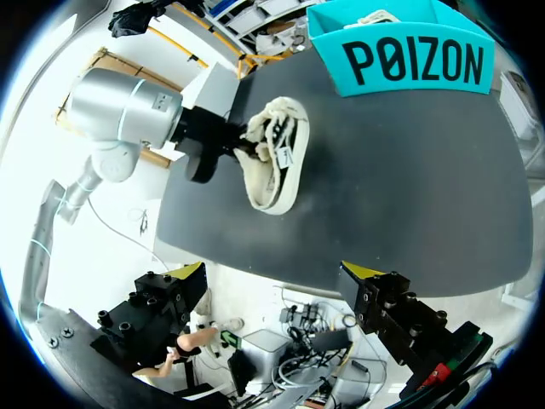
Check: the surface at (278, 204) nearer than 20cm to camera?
Nope
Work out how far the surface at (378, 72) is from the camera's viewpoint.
About 22.6cm
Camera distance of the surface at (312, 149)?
About 33.3cm
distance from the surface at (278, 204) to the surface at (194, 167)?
About 14.8cm
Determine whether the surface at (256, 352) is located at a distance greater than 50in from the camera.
Nope
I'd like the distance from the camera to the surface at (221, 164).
About 49.4cm
